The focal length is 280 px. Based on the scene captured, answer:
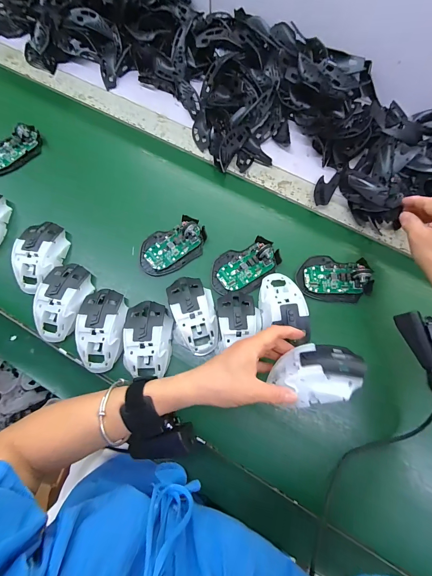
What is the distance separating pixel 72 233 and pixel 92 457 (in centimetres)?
38.2

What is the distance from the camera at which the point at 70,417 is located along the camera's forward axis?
0.982 ft

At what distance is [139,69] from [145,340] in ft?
1.842

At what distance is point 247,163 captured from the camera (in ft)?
1.692

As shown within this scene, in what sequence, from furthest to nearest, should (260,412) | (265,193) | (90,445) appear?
1. (265,193)
2. (260,412)
3. (90,445)

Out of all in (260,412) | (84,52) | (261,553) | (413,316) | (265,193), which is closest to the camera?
(261,553)

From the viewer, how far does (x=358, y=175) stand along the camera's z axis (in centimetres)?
47.9

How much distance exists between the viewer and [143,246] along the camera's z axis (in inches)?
18.18

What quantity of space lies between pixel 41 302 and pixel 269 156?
0.458 m

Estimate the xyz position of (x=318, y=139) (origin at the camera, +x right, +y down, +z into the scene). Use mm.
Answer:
(185, -268, 507)

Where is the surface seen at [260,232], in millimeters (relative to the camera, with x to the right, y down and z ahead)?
(74, -93, 469)

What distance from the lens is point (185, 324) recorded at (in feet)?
1.279

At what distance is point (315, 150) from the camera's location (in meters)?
0.523

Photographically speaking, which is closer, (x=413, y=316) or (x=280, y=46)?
(x=413, y=316)

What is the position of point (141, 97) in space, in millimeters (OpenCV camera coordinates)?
(-154, -395, 581)

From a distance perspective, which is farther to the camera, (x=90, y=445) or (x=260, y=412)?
(x=260, y=412)

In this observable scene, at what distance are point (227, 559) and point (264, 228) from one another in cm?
41.1

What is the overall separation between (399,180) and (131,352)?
53.0 cm

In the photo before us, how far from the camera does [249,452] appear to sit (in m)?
0.375

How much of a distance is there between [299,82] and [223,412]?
0.599 metres

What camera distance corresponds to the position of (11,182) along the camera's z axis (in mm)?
512

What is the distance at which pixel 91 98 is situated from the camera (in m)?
0.578
